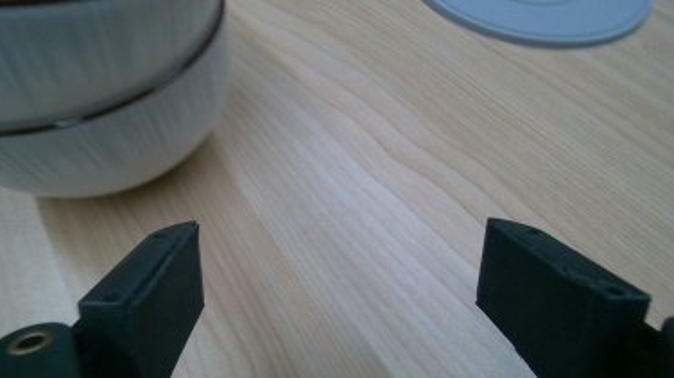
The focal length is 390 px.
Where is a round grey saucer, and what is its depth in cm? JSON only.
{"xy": [549, 22], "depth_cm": 23.9}
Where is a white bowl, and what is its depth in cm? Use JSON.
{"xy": [95, 154], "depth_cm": 12.0}
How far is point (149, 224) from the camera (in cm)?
16.1
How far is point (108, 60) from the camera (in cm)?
9.8
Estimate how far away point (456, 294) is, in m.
0.149
